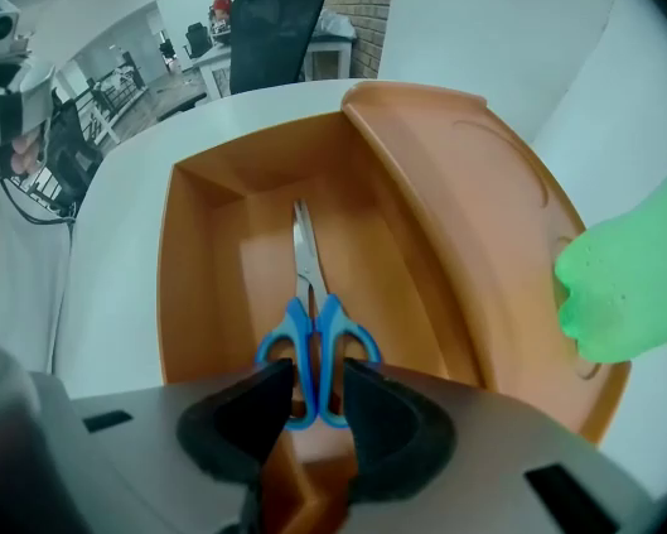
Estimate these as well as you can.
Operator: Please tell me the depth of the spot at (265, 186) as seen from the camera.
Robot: 14.2 cm
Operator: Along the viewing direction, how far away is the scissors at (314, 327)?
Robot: 11.0 cm
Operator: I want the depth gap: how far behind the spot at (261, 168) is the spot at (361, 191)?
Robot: 2.3 cm
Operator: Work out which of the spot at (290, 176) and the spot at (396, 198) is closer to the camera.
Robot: the spot at (396, 198)
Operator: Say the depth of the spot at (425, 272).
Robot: 10.8 cm
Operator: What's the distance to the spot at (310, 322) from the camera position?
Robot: 10.8 cm
